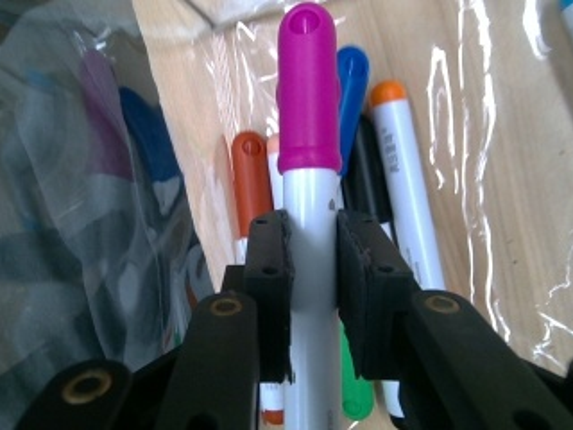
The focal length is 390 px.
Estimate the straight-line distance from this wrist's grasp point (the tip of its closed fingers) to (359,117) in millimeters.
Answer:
63

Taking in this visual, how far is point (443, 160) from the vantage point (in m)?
0.162

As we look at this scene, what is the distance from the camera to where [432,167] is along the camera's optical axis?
16.3 cm

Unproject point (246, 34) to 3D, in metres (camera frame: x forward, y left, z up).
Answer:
(0.180, 0.019, 0.084)

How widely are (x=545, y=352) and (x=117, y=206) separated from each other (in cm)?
22.7

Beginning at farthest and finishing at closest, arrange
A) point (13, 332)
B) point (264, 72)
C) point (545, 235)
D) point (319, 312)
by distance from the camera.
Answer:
1. point (13, 332)
2. point (264, 72)
3. point (545, 235)
4. point (319, 312)

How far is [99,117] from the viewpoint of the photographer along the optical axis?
250 millimetres

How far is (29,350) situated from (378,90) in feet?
0.735

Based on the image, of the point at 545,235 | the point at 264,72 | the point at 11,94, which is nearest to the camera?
the point at 545,235

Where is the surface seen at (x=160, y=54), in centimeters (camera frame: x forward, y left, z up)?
(19.3, 6.3, 8.0)

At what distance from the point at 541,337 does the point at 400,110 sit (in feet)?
0.354

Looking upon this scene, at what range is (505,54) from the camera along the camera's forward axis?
0.501 feet

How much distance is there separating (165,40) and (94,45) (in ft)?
0.366

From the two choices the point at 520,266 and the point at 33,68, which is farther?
the point at 33,68

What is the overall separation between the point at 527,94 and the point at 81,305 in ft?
0.804

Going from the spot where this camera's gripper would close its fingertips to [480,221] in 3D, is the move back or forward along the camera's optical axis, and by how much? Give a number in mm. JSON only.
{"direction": "forward", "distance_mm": 48}

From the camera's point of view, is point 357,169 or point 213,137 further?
point 213,137

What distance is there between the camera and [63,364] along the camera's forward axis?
218 mm

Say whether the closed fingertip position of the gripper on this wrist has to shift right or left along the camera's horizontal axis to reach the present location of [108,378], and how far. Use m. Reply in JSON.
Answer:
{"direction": "left", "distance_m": 0.032}

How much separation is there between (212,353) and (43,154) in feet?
0.768

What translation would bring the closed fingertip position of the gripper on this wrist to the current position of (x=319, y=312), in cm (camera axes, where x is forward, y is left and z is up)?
(-2.3, -0.1, -1.6)

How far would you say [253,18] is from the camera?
17.8 centimetres

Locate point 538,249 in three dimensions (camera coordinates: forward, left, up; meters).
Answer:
(0.156, -0.100, -0.014)

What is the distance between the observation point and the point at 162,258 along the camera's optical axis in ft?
0.754

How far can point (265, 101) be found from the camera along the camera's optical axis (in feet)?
0.591

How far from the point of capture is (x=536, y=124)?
0.152 m

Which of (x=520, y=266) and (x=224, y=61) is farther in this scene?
(x=224, y=61)
